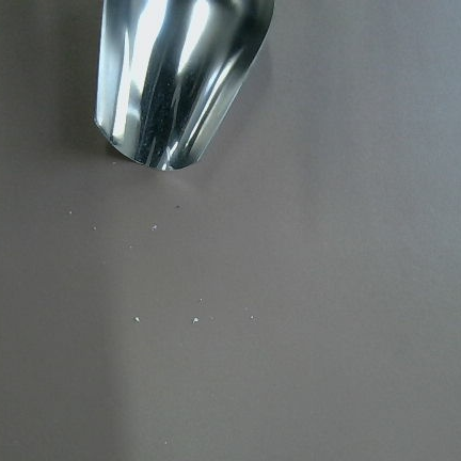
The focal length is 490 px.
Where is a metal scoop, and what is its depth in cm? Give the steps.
Location: (176, 58)
Edges: (98, 76), (239, 86)
Size in the image = √((239 - 98)² + (86 - 76)²) = 141 px
Real size ≈ 8.4 cm
Distance = focal length · real size / size in the image = 490 · 8.4 / 141 = 29.2 cm
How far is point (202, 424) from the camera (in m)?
0.338
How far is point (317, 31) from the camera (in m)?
0.324
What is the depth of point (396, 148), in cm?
33.2
